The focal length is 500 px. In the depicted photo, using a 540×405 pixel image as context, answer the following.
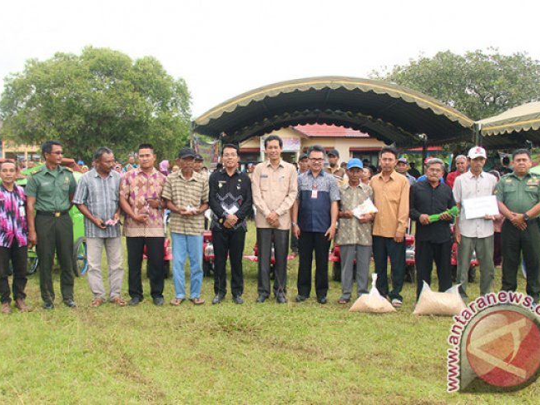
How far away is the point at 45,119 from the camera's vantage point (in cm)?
3222

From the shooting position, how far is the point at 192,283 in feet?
19.7

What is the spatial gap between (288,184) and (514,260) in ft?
9.02

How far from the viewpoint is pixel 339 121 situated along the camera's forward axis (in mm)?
12709

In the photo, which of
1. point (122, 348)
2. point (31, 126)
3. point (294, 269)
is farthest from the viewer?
point (31, 126)

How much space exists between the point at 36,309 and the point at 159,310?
1.41 meters

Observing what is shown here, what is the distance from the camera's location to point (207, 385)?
376 cm

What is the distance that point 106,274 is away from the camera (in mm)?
7780

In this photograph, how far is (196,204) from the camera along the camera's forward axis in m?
5.90

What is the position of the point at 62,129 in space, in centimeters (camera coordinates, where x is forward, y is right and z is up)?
(3206, -1350, 477)

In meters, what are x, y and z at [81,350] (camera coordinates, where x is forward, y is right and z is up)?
(4.42, -1.69, -1.33)

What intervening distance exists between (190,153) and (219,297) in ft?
5.85

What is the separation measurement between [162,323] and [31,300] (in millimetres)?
2023

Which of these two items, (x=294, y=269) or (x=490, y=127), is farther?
(x=490, y=127)

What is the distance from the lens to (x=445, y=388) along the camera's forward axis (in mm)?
3765

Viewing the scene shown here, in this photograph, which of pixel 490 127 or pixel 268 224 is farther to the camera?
pixel 490 127

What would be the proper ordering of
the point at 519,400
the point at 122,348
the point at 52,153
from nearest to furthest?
1. the point at 519,400
2. the point at 122,348
3. the point at 52,153

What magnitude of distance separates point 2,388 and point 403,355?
3273mm

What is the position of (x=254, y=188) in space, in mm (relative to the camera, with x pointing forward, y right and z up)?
(5994, -192, 171)

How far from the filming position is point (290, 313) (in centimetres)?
561

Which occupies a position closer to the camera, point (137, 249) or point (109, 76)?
point (137, 249)

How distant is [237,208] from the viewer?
19.3 feet

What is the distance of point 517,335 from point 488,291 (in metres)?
3.13
